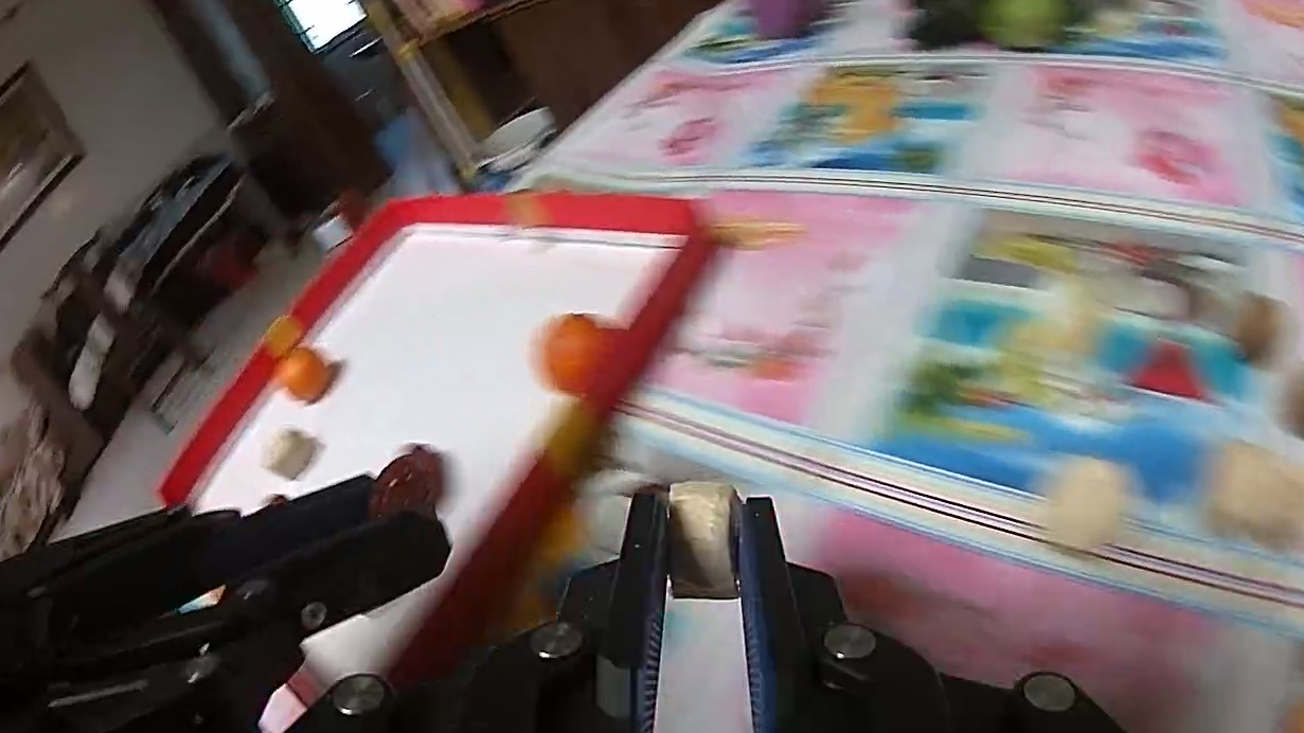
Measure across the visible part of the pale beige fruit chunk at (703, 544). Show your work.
Physical size ≈ 2.3 cm
Endpoints: (703, 481), (703, 599)
Size in pixels = 599 - 481 = 118 px
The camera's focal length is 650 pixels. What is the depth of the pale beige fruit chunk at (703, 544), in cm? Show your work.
Depth = focal length · physical size / size in pixels = 650 · 2.3 / 118 = 12.7 cm
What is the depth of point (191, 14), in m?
2.959
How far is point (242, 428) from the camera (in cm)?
32.8
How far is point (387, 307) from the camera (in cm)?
36.2
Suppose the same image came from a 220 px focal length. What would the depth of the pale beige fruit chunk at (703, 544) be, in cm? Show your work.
Depth = focal length · physical size / size in pixels = 220 · 2.3 / 118 = 4.3 cm
